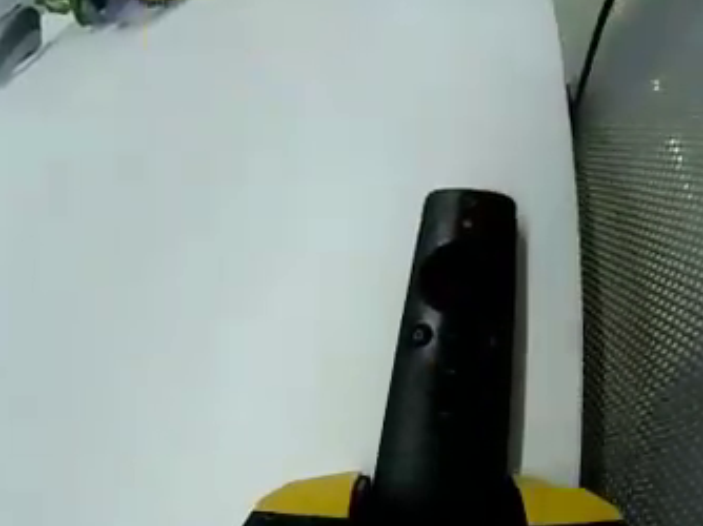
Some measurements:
distance between the white tabletop at (x=163, y=282) and pixel (x=253, y=179)	0.068 metres
sensor-to-remote control at (x=449, y=388) distance	0.112 metres
the white tabletop at (x=163, y=282) camera distance	0.188 metres
pixel (x=87, y=253) camera range	0.210 metres
lens-to-pixel (x=283, y=129) distance	0.238 metres
pixel (x=253, y=179) camera range	0.217 metres
